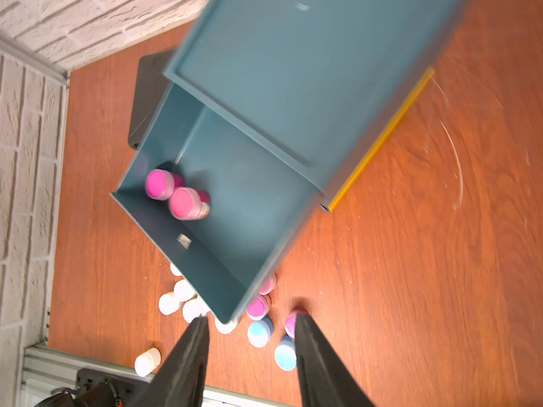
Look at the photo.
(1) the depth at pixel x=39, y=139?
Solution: It's 57.3 cm away.
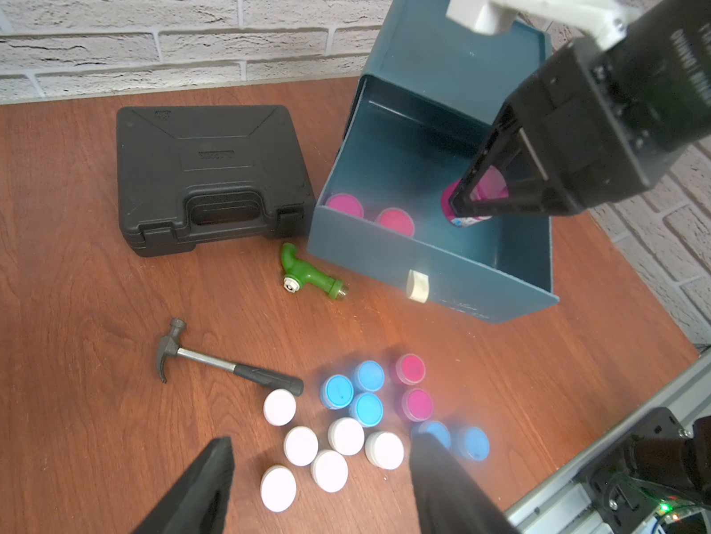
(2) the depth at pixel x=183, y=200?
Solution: It's 33.7 cm away.
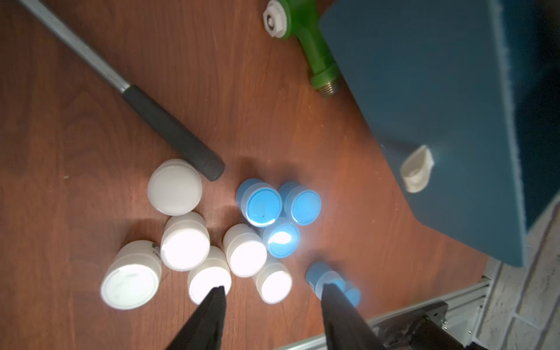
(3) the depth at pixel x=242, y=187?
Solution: It's 17.4 cm away.
